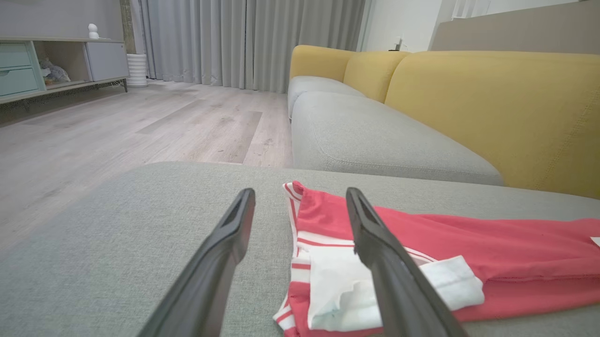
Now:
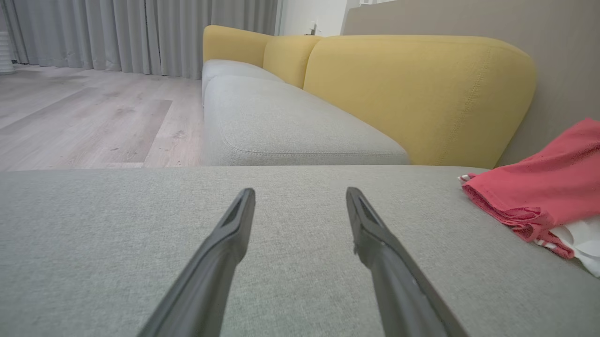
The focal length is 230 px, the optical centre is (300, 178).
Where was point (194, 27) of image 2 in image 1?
[283, 47]
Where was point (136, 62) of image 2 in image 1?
[234, 78]
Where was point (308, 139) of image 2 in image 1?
[395, 154]
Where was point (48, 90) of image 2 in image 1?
[171, 100]
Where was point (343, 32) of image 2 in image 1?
[431, 47]
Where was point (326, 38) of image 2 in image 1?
[413, 54]
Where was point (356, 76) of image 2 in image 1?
[445, 93]
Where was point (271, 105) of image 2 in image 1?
[359, 120]
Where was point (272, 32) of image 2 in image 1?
[354, 48]
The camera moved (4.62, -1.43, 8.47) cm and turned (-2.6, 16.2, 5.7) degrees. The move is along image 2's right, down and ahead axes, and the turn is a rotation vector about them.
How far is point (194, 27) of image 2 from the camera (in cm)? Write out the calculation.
Match in image 1: (283, 47)
Lens distortion: small
With the camera's turn undone = (283, 47) rotated by (2.6, -16.2, -5.7) degrees = (198, 28)
Disparity in x = 198 - 194 = 4 px, too small to triangulate
Depth by eye ≈ 283.6 cm
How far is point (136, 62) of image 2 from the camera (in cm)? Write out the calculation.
Match in image 1: (234, 78)
Lens distortion: small
With the camera's turn undone = (234, 78) rotated by (2.6, -16.2, -5.7) degrees = (140, 61)
Disparity in x = 140 - 136 = 4 px, too small to triangulate
Depth by eye ≈ 278.3 cm
